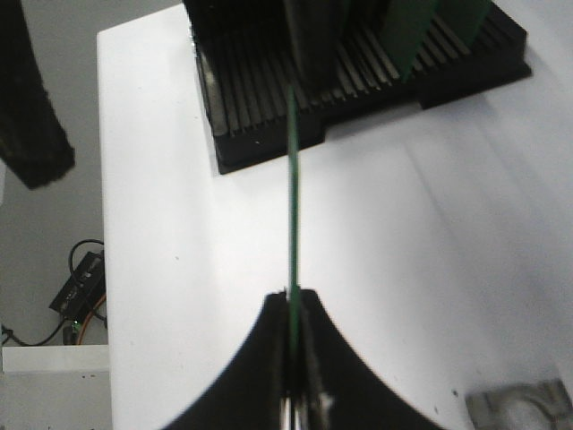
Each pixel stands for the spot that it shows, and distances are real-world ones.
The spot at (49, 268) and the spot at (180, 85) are 104.5cm apart.
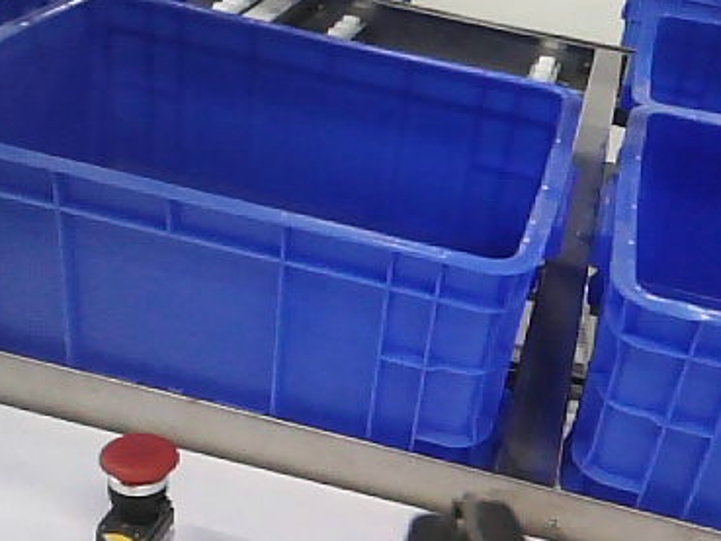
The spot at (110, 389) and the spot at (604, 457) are 31.7cm apart.
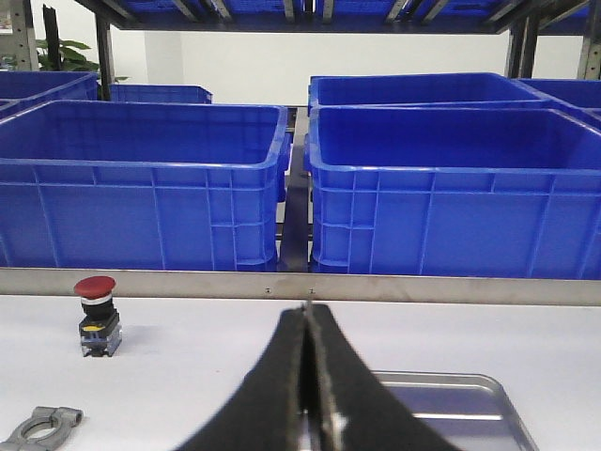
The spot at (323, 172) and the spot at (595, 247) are 34.0cm apart.
